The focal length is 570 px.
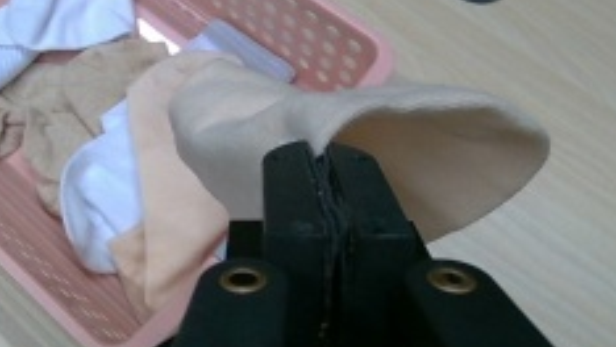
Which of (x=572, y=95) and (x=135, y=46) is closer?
(x=135, y=46)

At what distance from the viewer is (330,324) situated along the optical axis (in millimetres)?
85

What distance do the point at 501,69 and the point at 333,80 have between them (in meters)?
0.13

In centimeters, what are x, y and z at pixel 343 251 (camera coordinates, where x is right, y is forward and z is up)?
(0.5, 8.2, -1.1)

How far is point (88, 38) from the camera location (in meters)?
0.37

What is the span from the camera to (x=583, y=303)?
34.8cm

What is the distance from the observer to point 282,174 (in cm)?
9.6

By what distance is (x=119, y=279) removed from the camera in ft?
1.07

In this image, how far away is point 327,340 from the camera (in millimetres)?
86

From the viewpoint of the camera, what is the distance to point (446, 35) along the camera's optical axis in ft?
1.33

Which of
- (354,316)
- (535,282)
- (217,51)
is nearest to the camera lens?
(354,316)

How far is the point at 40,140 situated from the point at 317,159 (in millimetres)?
277

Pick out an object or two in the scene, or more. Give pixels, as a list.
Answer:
- sock (393, 148)

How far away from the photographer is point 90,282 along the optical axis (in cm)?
32.5

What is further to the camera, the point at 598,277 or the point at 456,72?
the point at 456,72

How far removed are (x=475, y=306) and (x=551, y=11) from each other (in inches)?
15.97

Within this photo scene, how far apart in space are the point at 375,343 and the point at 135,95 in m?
0.28

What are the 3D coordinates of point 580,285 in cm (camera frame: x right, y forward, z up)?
(16.0, 35.2, -6.6)
